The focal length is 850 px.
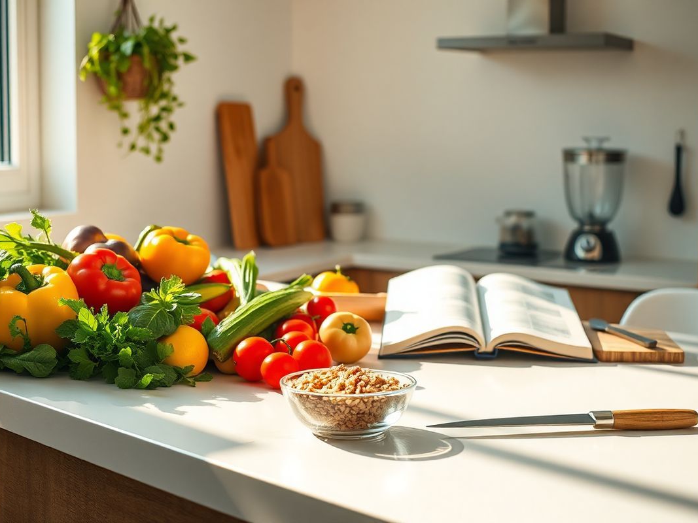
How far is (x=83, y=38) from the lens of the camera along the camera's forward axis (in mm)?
2596

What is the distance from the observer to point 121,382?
112cm

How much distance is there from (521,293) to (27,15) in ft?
6.05

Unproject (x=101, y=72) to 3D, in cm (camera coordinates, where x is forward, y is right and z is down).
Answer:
(252, -74, -57)

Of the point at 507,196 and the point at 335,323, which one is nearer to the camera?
the point at 335,323

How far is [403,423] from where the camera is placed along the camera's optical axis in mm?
1023

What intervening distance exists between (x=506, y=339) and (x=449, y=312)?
11cm

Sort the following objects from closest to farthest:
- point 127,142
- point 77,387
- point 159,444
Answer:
point 159,444, point 77,387, point 127,142

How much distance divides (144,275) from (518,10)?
2038mm

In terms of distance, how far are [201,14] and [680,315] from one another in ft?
6.57

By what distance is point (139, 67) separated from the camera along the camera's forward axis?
256 centimetres

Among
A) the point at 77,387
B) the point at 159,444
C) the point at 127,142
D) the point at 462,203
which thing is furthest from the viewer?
the point at 462,203

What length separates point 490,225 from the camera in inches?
131

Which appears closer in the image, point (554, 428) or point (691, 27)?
point (554, 428)

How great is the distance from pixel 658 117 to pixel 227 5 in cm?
162

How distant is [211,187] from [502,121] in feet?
3.73

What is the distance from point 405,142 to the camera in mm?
3449

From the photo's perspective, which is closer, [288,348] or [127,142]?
[288,348]

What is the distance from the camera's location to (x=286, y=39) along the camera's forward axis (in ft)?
11.7

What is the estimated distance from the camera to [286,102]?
141 inches

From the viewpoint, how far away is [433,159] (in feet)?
11.1

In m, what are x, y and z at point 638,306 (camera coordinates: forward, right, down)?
(1.94, 0.66, 0.10)

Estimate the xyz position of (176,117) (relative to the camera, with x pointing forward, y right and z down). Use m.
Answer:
(2.97, -0.61, -0.51)
